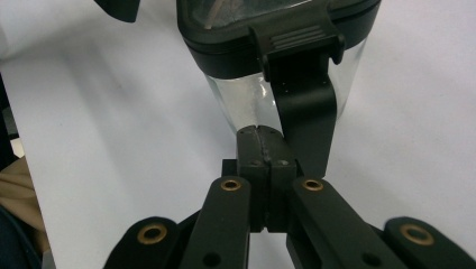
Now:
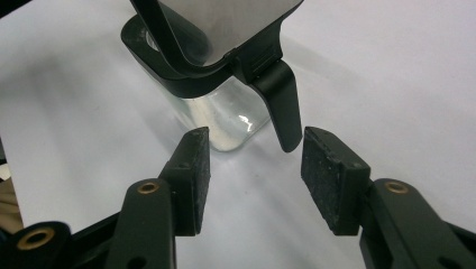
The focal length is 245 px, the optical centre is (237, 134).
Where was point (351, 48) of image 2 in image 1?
[425, 26]
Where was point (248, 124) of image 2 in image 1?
hidden
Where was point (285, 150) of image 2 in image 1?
moved
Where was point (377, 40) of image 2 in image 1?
[460, 16]
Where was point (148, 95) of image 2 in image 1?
[178, 74]
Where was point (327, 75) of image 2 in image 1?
[395, 58]
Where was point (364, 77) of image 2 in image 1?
[443, 62]
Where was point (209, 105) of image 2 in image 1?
[251, 88]
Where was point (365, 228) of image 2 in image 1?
on the gripper
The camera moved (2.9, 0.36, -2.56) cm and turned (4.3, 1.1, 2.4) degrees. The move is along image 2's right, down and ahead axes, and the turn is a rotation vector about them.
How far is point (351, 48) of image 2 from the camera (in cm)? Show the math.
Same point in image 1: (425, 26)
Lens distortion: small
Corrected for the turn = (425, 26) rotated by (-4.3, -1.1, -2.4) degrees = (408, 41)
Shift in x = 408 - 351 = 57 px
Pixels from centre = 408 - 237 = 171 px
Depth = (focal length * move right - pixels from centre * move ahead) / shift = (245 * 2.9 - 171 * (-2.56)) / 57 = (710.5 - (-437.76)) / 57 = 1148.26 / 57 = 20.1 cm
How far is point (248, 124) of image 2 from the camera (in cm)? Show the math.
Same point in image 1: hidden, so can't triangulate
Depth ≈ 18.5 cm
